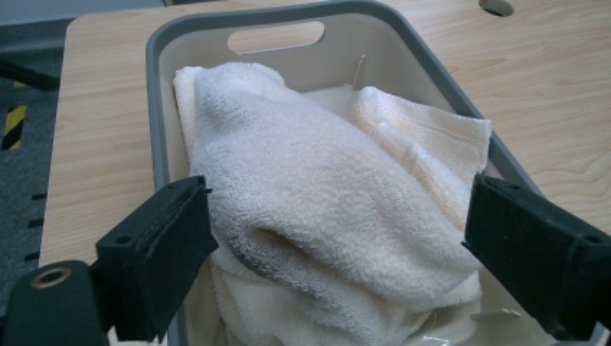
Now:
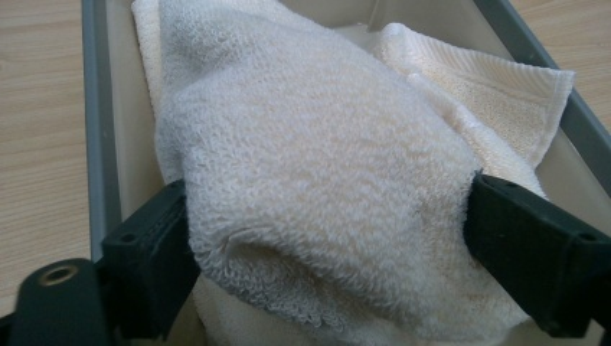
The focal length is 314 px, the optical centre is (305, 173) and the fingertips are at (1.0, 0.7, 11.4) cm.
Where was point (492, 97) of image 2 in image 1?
[443, 139]
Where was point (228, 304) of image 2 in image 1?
[246, 297]
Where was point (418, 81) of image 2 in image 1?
[386, 128]
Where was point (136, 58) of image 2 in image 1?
[175, 117]
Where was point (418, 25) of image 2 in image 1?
[389, 87]
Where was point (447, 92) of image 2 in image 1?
[408, 136]
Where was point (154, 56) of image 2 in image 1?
[189, 116]
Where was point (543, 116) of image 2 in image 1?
[476, 151]
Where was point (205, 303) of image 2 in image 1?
[226, 302]
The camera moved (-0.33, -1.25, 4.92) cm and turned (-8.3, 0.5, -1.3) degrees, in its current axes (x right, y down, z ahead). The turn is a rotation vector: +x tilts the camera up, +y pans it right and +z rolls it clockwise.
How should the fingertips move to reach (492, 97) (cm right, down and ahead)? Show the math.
Same point in image 1: (443, 139)
Lens distortion: small
Corrected for the turn = (443, 139) rotated by (8.3, -0.5, 1.3) degrees = (445, 95)
Parallax in x = 445 - 492 = -47 px
Pixels from centre = 445 - 305 = 140 px
Depth = (focal length * move right - pixels from centre * move ahead) / parallax = (314 * (-0.33) - 140 * 4.92) / (-47) = (-103.62 - 688.8) / (-47) = -792.42 / (-47) = 16.9 cm
Right of the camera = (x - centre x) * depth / focal length = (492 - 305) * 16.9 / 314 = 10.1 cm
Down from the camera = (y - centre y) * depth / focal length = (97 - 173) * 16.9 / 314 = -4.1 cm
Offset = (right, down, depth) - fingertips = (10.1, -4.1, 16.9) - (1.0, 0.7, 11.4) = (9.1, -4.8, 5.5) cm
Between the fingers? no
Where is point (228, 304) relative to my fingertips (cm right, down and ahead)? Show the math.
Same point in image 1: (246, 297)
Lens distortion: small
Corrected for the turn = (246, 297) rotated by (8.3, -0.5, 1.3) degrees = (244, 246)
Parallax in y = 246 - 304 = -58 px
Pixels from centre = 246 - 173 = 73 px
Depth = (focal length * move down - pixels from centre * move ahead) / parallax = (314 * (-1.25) - 73 * 4.92) / (-58) = (-392.5 - 359.16) / (-58) = -751.66 / (-58) = 13.0 cm
Right of the camera = (x - centre x) * depth / focal length = (228 - 305) * 13.0 / 314 = -3.2 cm
Down from the camera = (y - centre y) * depth / focal length = (304 - 173) * 13.0 / 314 = 5.4 cm
Offset = (right, down, depth) - fingertips = (-3.2, 5.4, 13.0) - (1.0, 0.7, 11.4) = (-4.2, 4.7, 1.6) cm
Between the fingers? no
